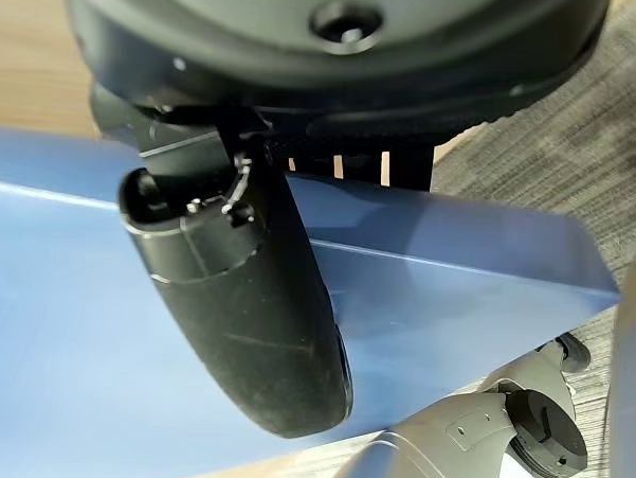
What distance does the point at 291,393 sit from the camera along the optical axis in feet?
0.255

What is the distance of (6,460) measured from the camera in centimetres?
17.7

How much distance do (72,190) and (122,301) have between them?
0.039 metres

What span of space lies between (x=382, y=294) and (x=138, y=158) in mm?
87

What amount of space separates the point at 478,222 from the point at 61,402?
0.192 m

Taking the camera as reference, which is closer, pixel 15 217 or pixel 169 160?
pixel 169 160

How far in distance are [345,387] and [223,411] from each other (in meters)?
0.089

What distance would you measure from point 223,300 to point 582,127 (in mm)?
670

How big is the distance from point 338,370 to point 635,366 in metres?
0.143

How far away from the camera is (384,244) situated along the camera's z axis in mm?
95

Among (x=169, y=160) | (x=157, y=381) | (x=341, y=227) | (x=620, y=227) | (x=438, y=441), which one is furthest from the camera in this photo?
(x=620, y=227)

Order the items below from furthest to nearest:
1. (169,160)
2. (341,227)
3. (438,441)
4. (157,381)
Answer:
(438,441)
(157,381)
(341,227)
(169,160)

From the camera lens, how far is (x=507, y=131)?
58.6 centimetres

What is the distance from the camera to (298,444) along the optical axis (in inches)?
6.63

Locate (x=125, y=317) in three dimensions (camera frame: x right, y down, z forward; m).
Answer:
(-0.069, 0.028, 0.115)

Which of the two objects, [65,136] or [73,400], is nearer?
[65,136]

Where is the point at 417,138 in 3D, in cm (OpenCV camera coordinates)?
(2.4, -2.4, 7.6)

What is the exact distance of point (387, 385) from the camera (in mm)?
133

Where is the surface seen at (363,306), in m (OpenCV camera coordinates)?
(0.015, 0.022, 0.102)

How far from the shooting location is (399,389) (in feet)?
0.443

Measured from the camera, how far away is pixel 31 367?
0.433 ft

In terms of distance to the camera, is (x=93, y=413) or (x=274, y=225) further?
(x=93, y=413)

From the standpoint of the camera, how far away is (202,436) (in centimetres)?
16.3
